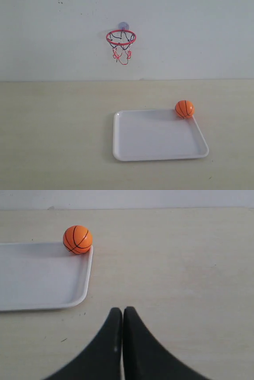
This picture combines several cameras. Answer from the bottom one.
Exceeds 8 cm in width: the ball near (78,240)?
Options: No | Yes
No
